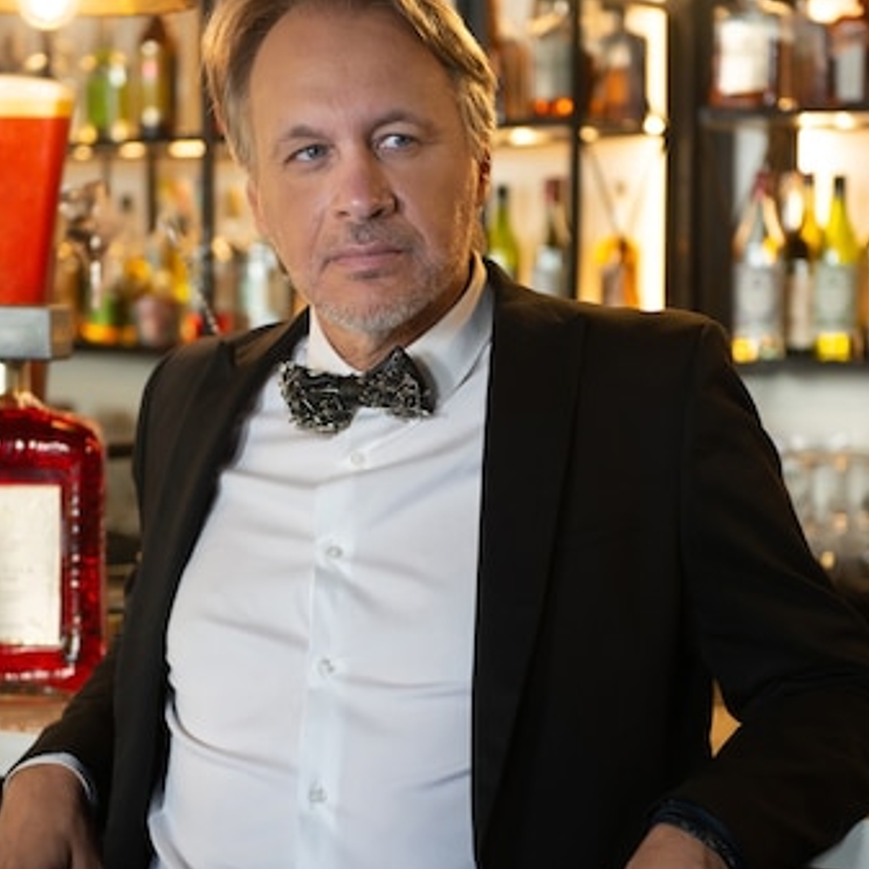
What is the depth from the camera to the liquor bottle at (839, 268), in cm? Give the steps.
Opposite edges: (837, 176), (837, 362)
True size across the line of sight: about 37.5 cm
Size in the image = 362 - 176 = 186 px
Focal length: about 2260 px
Depth = focal length * true size / size in the image = 2260 * 37.5 / 186 = 455.6 cm
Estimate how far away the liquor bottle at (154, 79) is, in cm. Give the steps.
Opposite edges: (156, 18), (156, 141)
True size across the line of sight: about 28.3 cm
Size in the image = 141 - 18 = 123 px
Depth = focal length * true size / size in the image = 2260 * 28.3 / 123 = 520.0 cm
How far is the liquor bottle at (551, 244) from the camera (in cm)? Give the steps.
Opposite edges: (552, 177), (550, 295)
True size across the line of sight: about 26.5 cm
Size in the image = sqrt((552 - 550)^2 + (295 - 177)^2) = 118 px
Depth = focal length * true size / size in the image = 2260 * 26.5 / 118 = 507.5 cm
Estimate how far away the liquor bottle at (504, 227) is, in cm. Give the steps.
Opposite edges: (502, 184), (506, 274)
True size across the line of sight: about 20.8 cm
Size in the image = sqrt((506 - 502)^2 + (274 - 184)^2) = 90 px
Depth = focal length * true size / size in the image = 2260 * 20.8 / 90 = 522.3 cm
